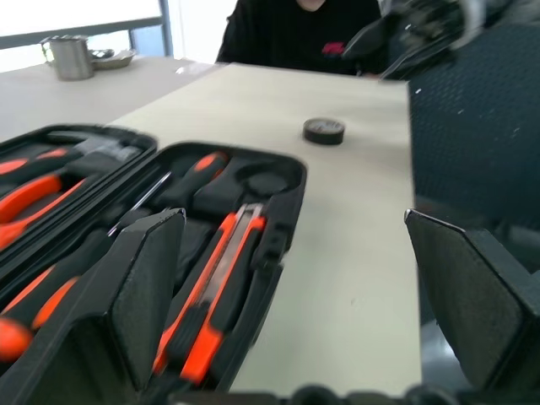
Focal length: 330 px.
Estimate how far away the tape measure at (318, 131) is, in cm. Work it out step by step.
Actual size: about 4.8 cm
Opposite edges: (303, 131), (343, 131)
Size in the image = 343 - 303 = 40 px
Depth = focal length * actual size / size in the image = 330 * 4.8 / 40 = 39.6 cm
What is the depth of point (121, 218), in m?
0.229
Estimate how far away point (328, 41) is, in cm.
86.3
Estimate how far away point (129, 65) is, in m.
0.714
